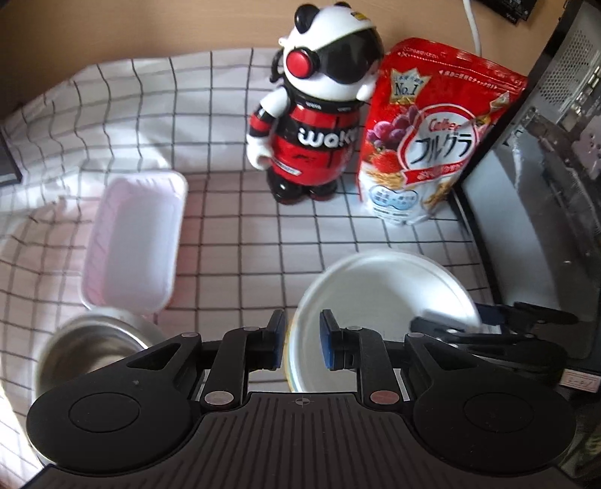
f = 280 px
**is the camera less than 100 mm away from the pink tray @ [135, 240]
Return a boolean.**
False

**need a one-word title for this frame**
Tabletop

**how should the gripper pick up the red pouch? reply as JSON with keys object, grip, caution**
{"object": "red pouch", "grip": "gentle pinch near the top edge", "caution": "avoid squeezing hard, it could crush the contents or slip"}

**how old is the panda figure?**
Can't tell from a photo.

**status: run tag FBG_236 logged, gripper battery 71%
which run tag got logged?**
The logged run tag is FBG_236.

